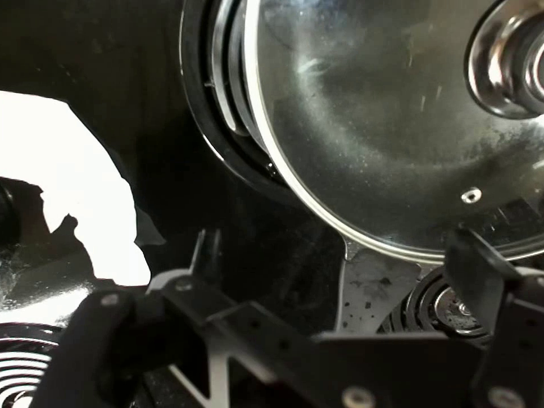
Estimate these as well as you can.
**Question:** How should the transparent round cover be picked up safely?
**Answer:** It should be grasped by its central knob and lifted gently, as glass may break and may be hot.

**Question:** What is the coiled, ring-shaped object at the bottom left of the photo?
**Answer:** An electric stove burner.

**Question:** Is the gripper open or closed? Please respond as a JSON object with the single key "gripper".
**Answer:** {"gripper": "open"}

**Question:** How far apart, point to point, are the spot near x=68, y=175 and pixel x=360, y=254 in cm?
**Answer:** Approx. 23.4cm.

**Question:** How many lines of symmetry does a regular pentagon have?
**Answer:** A regular pentagon has five lines of symmetry.

